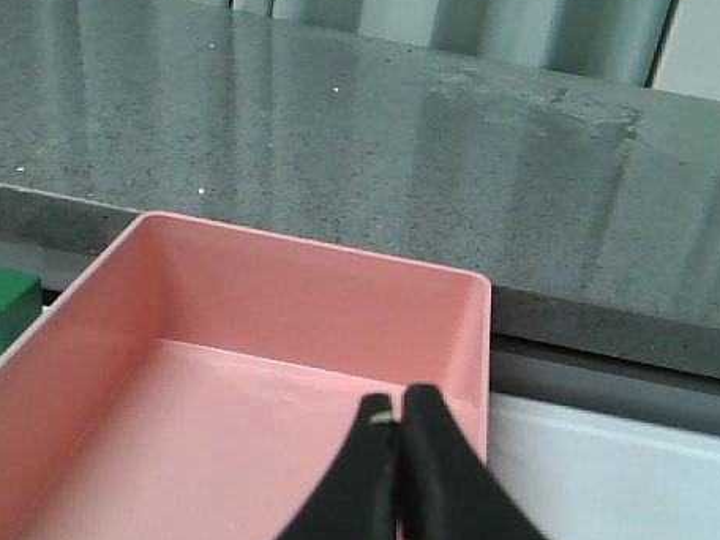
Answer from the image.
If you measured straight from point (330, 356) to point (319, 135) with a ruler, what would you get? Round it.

26 centimeters.

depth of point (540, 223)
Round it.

63 centimeters.

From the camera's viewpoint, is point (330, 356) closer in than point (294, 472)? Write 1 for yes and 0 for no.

0

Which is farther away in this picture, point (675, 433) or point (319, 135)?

Point (319, 135).

